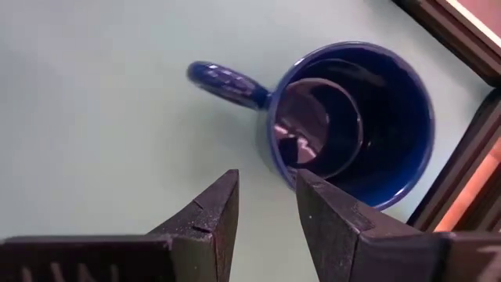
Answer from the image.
To aim at the navy blue mug at (353, 117), where should the TCP go, across and up or down?

Right 7.5 centimetres and up 0.1 centimetres.

How much distance separates the camera from the navy blue mug at (353, 117)?

21.0 centimetres.

